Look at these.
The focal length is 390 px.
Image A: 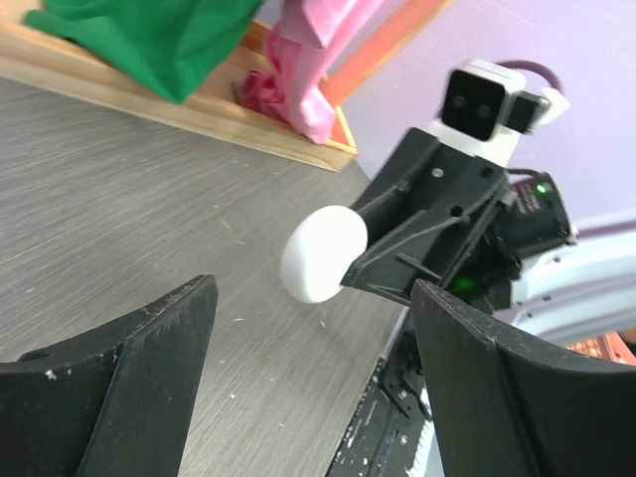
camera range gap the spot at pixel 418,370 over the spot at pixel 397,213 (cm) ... 29.9
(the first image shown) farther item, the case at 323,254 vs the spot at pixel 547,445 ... case at 323,254
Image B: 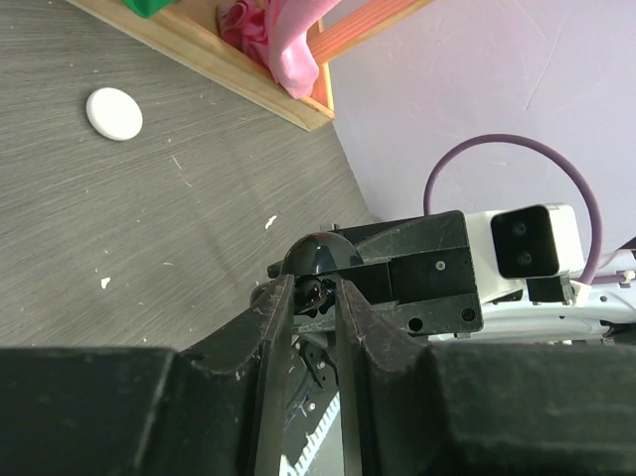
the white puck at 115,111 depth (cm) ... 35.8
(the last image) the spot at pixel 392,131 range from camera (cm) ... 72.9
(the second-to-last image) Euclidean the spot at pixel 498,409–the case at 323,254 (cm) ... 10.3
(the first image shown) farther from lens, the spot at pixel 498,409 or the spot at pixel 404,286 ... spot at pixel 404,286
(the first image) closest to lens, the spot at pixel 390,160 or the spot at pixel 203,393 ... spot at pixel 390,160
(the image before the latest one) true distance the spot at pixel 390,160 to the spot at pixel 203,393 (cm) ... 25.7
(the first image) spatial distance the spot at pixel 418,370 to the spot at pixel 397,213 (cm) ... 37.4
